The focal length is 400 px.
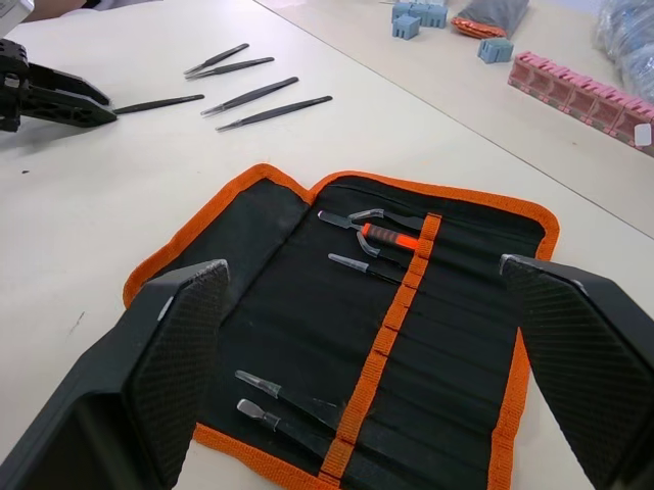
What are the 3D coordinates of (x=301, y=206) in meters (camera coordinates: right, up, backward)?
(-0.018, 0.024, -0.277)

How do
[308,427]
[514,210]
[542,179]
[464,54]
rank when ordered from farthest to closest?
[464,54] > [542,179] > [514,210] > [308,427]

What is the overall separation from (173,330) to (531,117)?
0.396 m

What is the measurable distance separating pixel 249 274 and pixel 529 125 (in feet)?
0.952

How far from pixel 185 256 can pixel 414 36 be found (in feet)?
1.407

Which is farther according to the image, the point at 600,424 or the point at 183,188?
the point at 183,188

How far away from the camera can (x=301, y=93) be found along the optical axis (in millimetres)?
402

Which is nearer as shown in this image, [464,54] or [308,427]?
[308,427]

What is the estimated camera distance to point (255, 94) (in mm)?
395

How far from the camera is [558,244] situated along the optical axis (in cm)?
25.3

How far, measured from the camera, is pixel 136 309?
6.9 centimetres

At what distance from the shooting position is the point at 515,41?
49.7cm

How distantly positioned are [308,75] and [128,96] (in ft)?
0.602

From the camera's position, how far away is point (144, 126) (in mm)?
355

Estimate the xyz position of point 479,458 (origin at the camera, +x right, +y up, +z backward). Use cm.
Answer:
(6.4, -9.1, -16.7)

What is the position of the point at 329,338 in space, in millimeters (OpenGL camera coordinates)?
(1, -50, -209)

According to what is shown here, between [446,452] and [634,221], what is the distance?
0.214 meters

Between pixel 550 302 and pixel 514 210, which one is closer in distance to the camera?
pixel 550 302

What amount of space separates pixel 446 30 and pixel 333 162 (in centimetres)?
34.2

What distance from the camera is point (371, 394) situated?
0.617 ft

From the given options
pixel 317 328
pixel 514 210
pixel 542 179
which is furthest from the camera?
pixel 542 179

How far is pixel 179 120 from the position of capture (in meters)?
0.362

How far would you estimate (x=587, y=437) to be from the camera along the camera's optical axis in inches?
2.79
